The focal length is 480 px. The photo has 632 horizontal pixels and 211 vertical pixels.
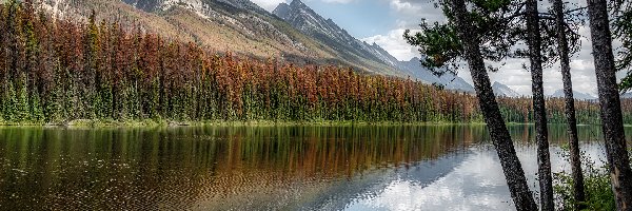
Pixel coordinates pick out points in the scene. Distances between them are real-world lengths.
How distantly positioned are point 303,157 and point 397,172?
12.0 metres

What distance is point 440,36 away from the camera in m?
20.2

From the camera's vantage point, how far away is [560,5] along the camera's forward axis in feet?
49.5

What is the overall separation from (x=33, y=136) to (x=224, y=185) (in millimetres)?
42298

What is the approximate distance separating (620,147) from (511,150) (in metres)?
2.12

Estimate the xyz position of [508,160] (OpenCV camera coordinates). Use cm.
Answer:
(403, 116, 999)

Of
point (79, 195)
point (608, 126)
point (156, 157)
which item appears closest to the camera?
point (608, 126)

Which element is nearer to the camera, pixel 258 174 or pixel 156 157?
pixel 258 174

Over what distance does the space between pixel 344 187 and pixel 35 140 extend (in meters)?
42.4

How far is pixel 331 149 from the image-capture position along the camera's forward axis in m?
68.0

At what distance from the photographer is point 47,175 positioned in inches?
1391

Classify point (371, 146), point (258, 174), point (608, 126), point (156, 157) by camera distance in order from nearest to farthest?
point (608, 126) → point (258, 174) → point (156, 157) → point (371, 146)

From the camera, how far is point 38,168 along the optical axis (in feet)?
125

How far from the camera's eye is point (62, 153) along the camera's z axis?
158 feet

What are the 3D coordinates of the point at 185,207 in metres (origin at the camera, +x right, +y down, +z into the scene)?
(-7.77, 6.07, 28.48)

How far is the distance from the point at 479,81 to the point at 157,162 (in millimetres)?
41113

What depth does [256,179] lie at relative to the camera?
3947 cm

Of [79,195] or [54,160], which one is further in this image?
[54,160]

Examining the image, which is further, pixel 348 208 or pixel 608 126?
pixel 348 208

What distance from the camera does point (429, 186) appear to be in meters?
42.3

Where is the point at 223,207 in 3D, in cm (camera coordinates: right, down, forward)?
(-559, 617, 2895)

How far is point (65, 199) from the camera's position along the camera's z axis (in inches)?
1099

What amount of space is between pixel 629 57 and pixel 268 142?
6149 centimetres
